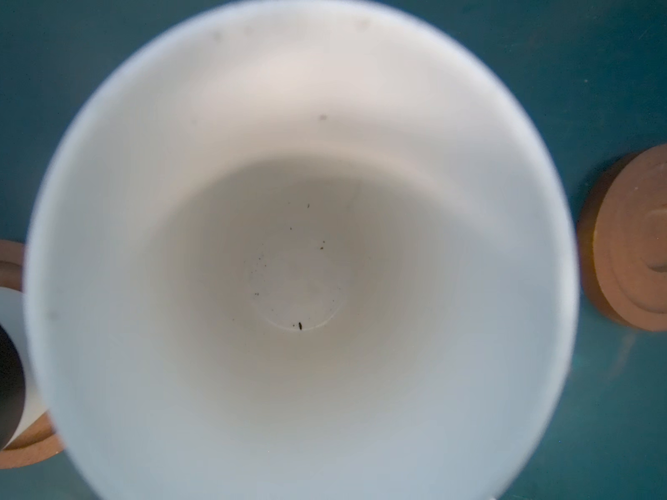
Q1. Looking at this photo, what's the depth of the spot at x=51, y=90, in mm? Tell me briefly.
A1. 135 mm, roughly.

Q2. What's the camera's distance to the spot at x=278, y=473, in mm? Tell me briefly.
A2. About 63 mm from the camera.

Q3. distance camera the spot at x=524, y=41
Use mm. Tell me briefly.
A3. Estimated at 189 mm.

